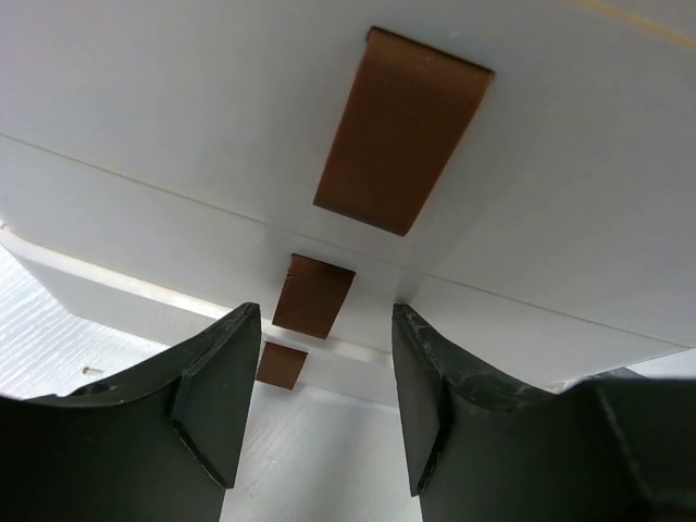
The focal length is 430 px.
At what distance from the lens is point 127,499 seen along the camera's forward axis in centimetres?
6.4

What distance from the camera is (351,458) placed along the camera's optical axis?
23.7 cm

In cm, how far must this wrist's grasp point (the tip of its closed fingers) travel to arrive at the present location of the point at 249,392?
3.7

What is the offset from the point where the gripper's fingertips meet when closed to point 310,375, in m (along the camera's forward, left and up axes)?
(0.079, 0.010, -0.042)

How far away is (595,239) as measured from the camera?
105mm

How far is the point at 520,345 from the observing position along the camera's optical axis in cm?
16.2

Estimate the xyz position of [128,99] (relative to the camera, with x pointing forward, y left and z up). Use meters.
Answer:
(0.096, 0.048, 0.038)

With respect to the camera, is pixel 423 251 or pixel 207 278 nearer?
pixel 423 251

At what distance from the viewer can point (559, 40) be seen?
0.224 ft

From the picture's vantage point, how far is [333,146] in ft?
0.298

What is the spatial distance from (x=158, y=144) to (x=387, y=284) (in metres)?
0.080

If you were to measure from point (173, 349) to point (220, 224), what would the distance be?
0.151ft

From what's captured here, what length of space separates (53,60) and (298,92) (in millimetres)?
55

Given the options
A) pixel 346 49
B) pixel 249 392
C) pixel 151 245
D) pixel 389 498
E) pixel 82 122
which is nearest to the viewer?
pixel 346 49

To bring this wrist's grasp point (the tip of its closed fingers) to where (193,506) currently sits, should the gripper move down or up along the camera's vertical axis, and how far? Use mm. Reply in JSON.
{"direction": "down", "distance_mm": 32}

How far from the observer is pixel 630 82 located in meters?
0.071

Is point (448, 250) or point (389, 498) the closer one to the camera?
point (448, 250)

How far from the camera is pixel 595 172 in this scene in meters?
0.088

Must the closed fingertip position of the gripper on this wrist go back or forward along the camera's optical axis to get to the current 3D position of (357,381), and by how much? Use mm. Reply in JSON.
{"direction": "forward", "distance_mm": 71}

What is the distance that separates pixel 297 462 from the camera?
0.229m

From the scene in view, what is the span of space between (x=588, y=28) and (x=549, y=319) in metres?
0.099

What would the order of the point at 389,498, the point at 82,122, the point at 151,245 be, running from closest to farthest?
the point at 82,122
the point at 151,245
the point at 389,498

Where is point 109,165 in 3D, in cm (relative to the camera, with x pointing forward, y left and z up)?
(11.8, 6.4, 2.8)

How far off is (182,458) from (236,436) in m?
0.041

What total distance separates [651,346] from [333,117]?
0.441 feet

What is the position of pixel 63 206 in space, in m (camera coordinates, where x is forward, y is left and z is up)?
(0.141, 0.092, 0.020)

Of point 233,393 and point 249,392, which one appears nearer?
point 233,393
